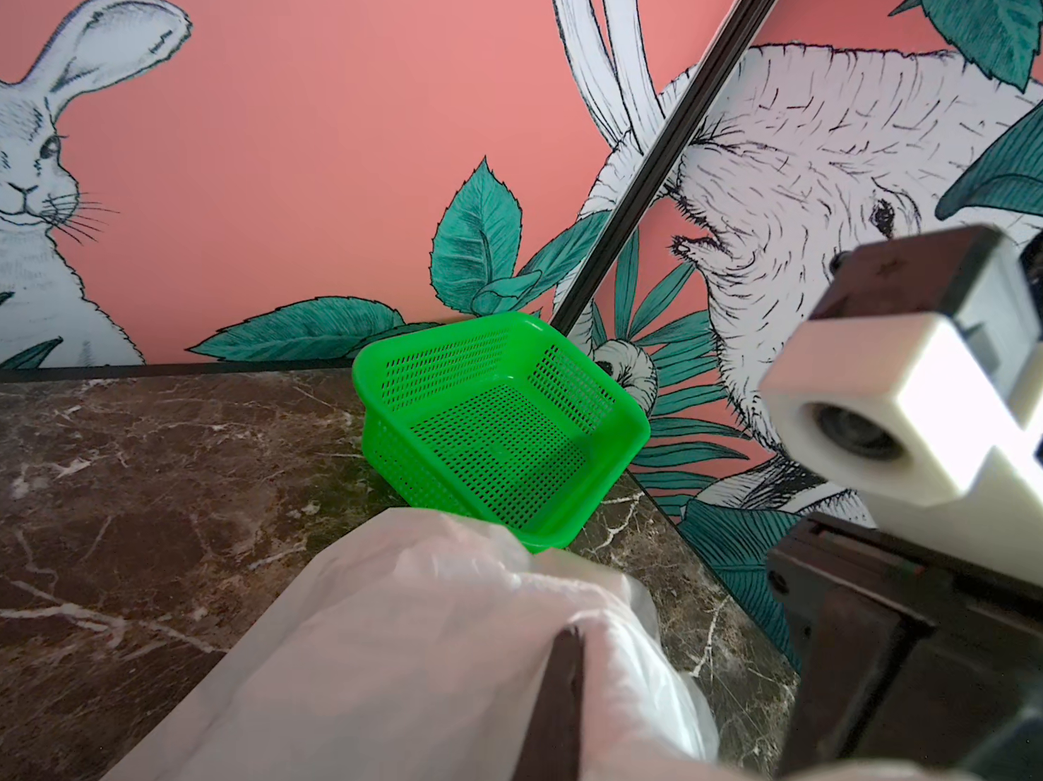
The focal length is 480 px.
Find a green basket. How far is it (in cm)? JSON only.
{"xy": [503, 430], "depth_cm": 65.2}
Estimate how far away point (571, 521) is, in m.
0.448
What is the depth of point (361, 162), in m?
0.483
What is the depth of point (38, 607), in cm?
28.4
